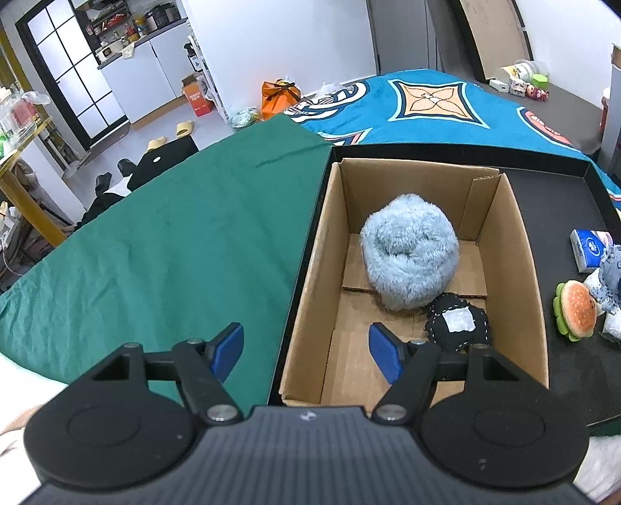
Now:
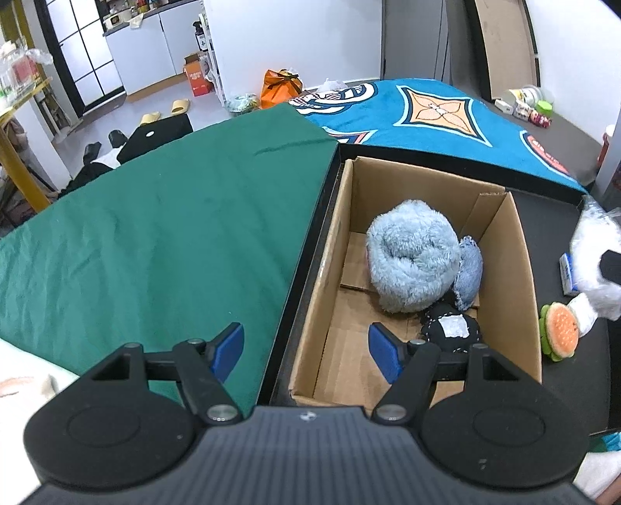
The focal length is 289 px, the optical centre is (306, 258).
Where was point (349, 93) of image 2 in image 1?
[342, 95]
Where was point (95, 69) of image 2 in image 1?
[96, 102]
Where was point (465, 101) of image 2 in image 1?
[458, 86]
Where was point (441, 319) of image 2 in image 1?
[445, 314]
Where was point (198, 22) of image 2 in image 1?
[189, 44]
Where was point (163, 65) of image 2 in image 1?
[162, 89]
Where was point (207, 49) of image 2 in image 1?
[201, 69]
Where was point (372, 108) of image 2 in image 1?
[365, 106]
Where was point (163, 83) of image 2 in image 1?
[165, 107]
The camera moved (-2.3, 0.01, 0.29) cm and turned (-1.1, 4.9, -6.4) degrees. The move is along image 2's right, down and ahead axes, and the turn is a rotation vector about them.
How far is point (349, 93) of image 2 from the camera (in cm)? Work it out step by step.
Match in image 1: (342, 95)
Lens distortion: too large to triangulate
Depth ≈ 52.7 cm
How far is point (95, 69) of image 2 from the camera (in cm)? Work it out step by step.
Match in image 1: (96, 102)
Lens distortion: too large to triangulate
Depth ≈ 178.4 cm
